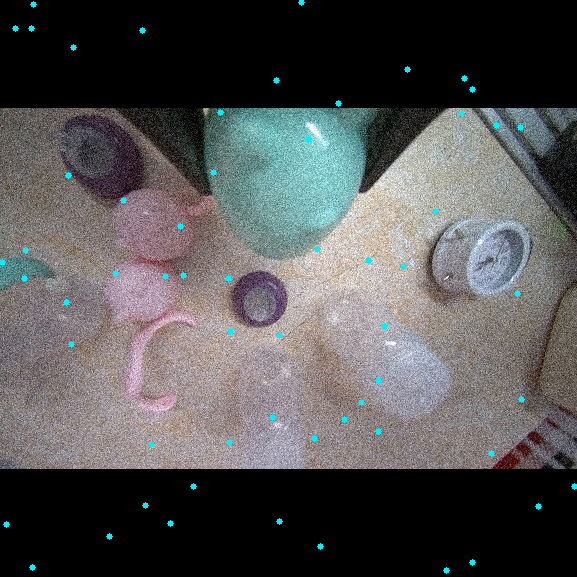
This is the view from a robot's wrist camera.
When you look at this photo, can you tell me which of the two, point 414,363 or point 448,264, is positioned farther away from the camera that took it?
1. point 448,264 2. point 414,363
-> 1. point 448,264
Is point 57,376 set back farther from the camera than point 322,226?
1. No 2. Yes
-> 2. Yes
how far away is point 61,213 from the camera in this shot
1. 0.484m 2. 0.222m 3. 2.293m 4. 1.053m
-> 2. 0.222m
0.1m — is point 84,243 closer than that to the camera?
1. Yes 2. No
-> 2. No
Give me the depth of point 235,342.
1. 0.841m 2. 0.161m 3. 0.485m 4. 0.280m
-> 4. 0.280m
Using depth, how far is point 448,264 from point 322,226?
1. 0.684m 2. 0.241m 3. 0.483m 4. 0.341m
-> 2. 0.241m
